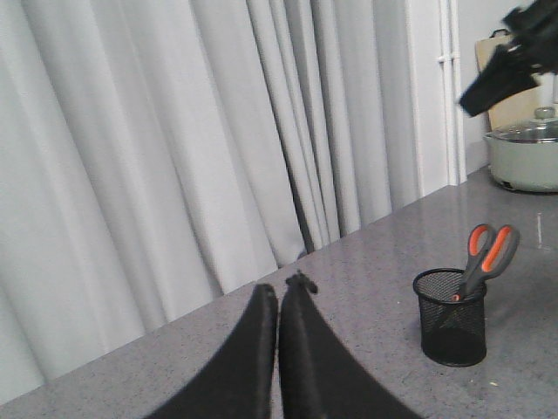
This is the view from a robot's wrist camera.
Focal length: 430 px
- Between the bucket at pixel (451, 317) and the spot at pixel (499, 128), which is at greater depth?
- The spot at pixel (499, 128) is deeper.
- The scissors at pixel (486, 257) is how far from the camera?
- Looks like 54.9 cm.
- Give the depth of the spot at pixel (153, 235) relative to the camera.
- Maybe 68.9 cm.
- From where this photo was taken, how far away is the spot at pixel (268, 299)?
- 9.9 cm, roughly.
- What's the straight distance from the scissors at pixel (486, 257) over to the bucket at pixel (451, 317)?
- Estimated: 8.9 cm.
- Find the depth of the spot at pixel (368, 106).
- That's 100.1 cm.
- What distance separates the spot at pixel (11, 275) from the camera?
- 60.5 cm, roughly.
